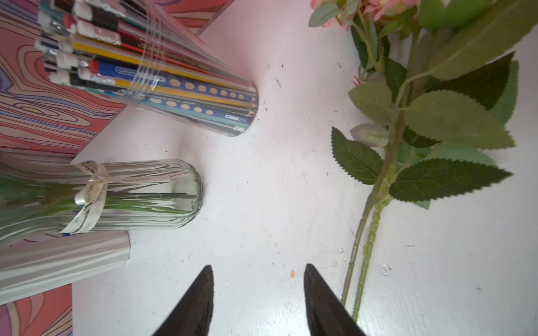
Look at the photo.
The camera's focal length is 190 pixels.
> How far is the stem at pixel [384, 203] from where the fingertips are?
Around 0.134 metres
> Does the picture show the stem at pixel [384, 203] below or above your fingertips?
Above
